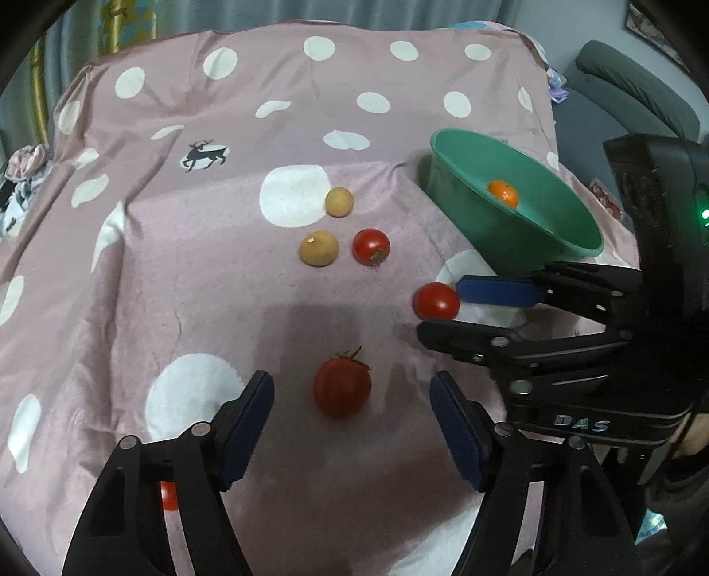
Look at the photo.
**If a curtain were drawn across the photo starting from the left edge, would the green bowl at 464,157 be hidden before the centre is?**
no

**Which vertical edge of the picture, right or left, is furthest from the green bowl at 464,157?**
left

